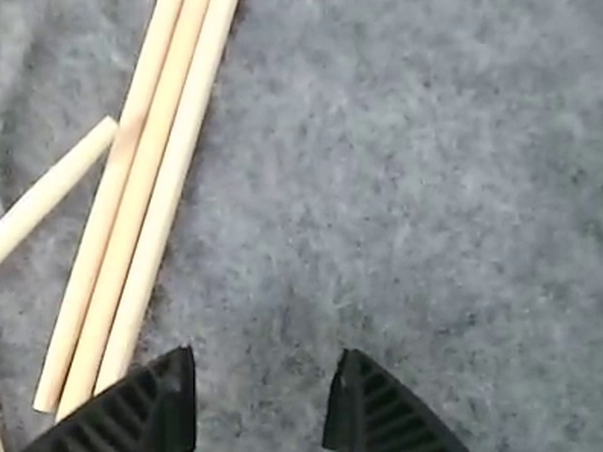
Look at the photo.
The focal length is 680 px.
The depth of the point at (0, 268) is 0.142 m.
Measured point to point, the point at (596, 391) and the point at (526, 107) are 0.057 m apart.
The additional distance from the camera to the point at (41, 40), beyond the point at (154, 420), is 0.045 m.
The distance from the camera to the point at (526, 107) is 0.144 m.
The distance of the point at (78, 151) from the point at (0, 268) is about 0.031 m.
The distance from the camera to the point at (154, 264) comes out to 0.137 m.
Seen from the camera, the point at (596, 391) lies at a depth of 0.135 m.
